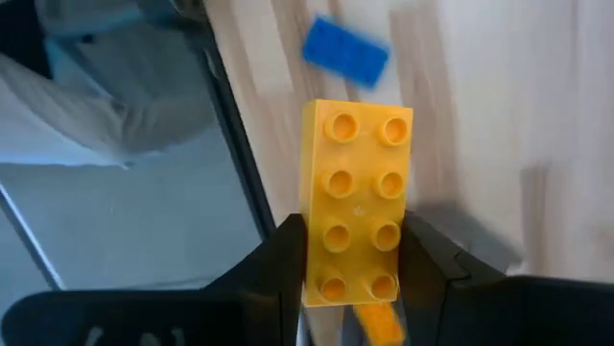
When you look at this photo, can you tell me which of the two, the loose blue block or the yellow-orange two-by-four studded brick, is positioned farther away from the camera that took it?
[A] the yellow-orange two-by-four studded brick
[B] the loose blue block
B
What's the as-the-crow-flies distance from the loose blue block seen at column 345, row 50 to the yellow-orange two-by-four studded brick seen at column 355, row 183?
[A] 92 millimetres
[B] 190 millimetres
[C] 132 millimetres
B
